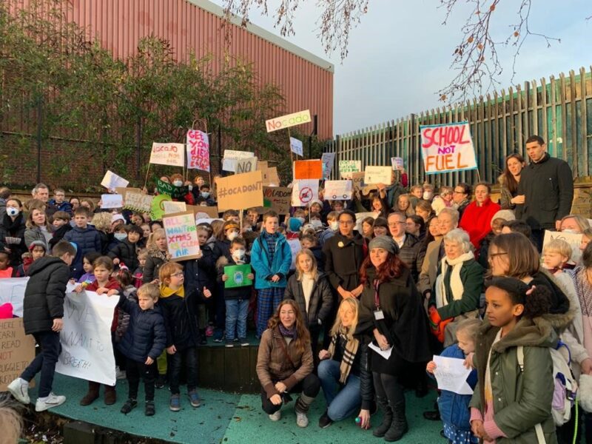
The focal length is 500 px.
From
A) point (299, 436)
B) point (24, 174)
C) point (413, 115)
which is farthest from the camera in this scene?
point (413, 115)

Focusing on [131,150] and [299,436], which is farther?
[131,150]

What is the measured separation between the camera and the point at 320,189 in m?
11.8

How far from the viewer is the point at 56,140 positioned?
548 inches

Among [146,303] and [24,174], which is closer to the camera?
[146,303]

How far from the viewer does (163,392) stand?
5.75 metres

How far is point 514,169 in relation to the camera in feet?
21.8

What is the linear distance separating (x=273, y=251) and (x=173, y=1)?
1733 cm

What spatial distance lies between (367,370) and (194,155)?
9.10 metres

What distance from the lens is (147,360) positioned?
509cm

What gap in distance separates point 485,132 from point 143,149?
10204 mm

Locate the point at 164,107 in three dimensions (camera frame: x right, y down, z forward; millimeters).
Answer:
(-4424, -3851, 16766)

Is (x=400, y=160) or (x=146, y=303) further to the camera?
(x=400, y=160)

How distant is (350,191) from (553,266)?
253 inches

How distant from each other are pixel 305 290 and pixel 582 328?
293cm

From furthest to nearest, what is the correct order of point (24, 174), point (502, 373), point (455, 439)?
point (24, 174) → point (455, 439) → point (502, 373)

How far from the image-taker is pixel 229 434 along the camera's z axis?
15.4 feet

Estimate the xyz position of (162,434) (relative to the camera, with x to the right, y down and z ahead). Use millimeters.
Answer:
(-1258, 1996, 4688)

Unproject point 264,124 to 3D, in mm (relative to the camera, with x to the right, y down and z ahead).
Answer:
(-1256, -3885, 19875)

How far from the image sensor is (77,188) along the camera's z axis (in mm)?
14508

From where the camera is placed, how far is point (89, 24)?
16672 millimetres

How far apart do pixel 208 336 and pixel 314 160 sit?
521 cm

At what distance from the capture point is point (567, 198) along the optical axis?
5.88 meters
